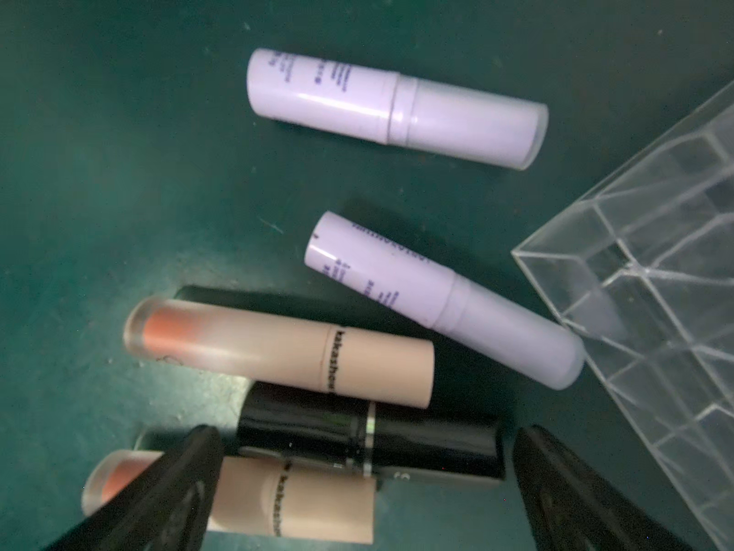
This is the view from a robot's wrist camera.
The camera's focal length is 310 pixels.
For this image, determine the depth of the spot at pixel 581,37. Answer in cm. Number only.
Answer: 9.3
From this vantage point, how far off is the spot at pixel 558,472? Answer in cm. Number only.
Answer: 7.7
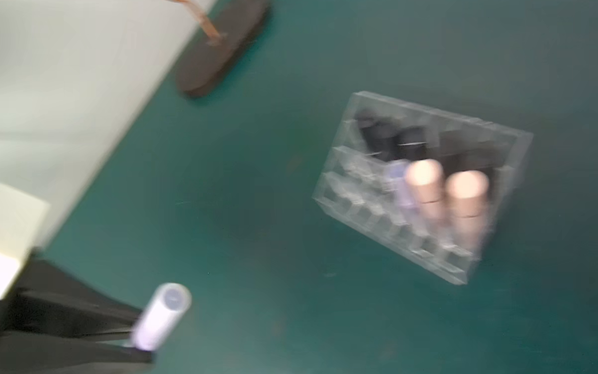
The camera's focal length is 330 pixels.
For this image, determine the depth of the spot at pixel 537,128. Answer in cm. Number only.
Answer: 32.6
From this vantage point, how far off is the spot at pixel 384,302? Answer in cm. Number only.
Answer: 30.6
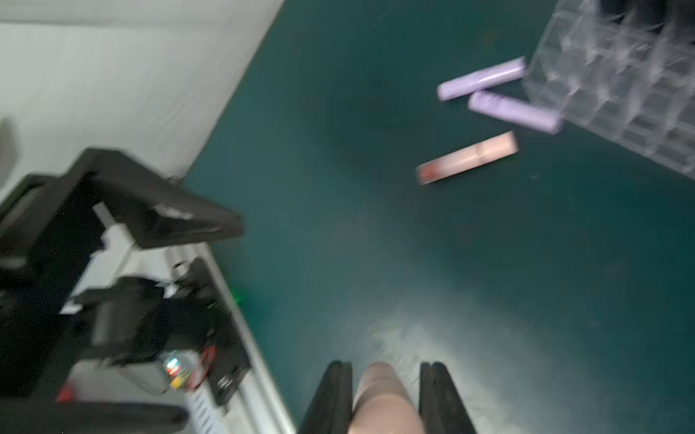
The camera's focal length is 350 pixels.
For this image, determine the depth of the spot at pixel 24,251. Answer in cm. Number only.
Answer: 15.4
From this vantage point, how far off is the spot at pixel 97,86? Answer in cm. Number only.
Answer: 55.4
